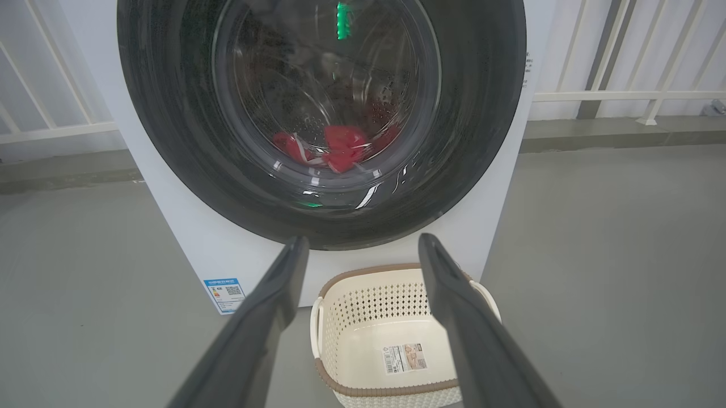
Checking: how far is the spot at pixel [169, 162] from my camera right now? 0.39 m
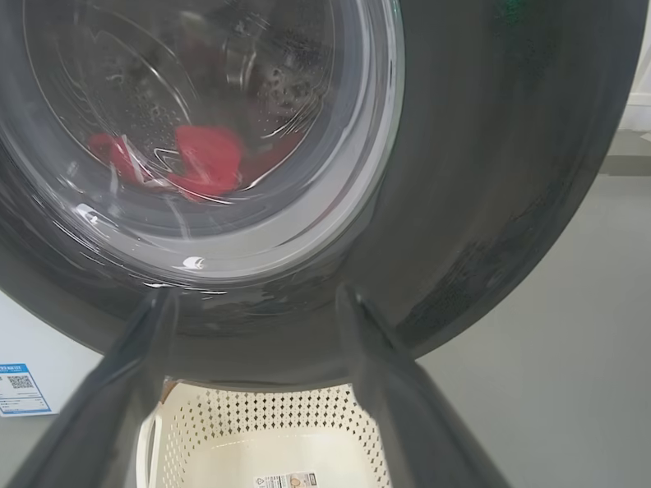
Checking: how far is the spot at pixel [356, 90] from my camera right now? 0.37 m
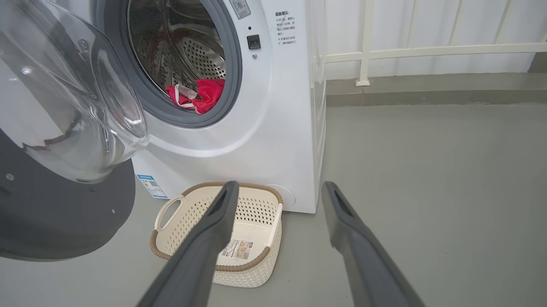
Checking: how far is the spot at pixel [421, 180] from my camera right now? 0.69 m
